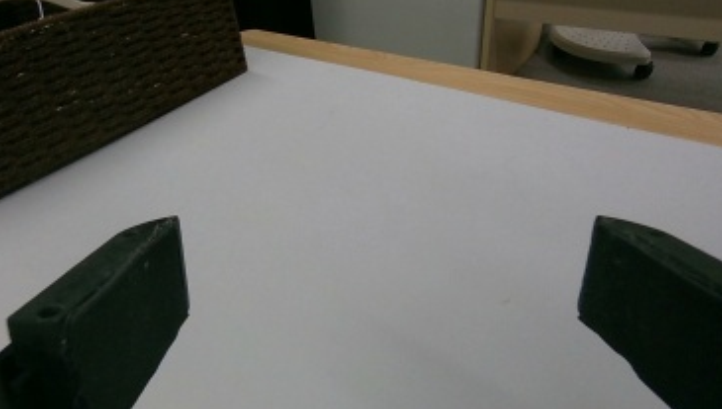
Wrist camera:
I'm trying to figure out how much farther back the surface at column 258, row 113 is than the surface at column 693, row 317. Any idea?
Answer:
37.5 centimeters
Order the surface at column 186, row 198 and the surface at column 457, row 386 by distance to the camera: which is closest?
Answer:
the surface at column 457, row 386
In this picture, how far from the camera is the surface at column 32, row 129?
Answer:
36.6 centimeters
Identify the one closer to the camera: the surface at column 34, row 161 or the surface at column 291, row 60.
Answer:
the surface at column 34, row 161
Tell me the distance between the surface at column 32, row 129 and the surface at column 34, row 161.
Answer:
2.9 centimeters
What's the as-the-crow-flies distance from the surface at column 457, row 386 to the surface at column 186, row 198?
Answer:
25.1 centimeters
